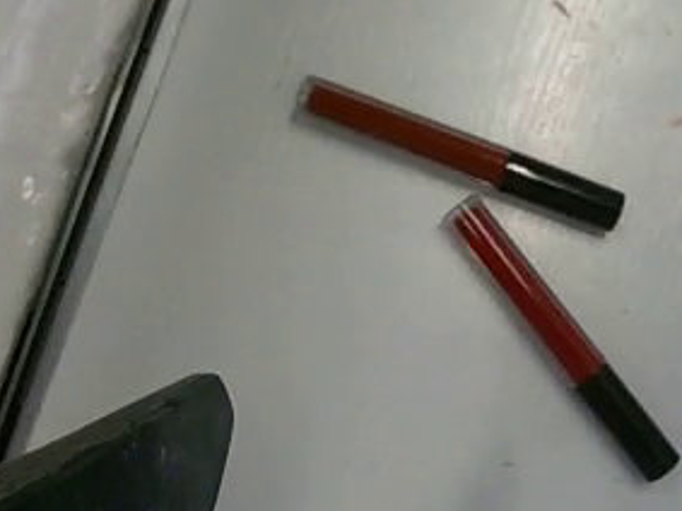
Operator: Is there a dark strip in view?
Robot: Yes.
Operator: Checking: how far is the spot at pixel (328, 109) from my camera right now? In cm, please.
Robot: Roughly 29.1 centimetres.
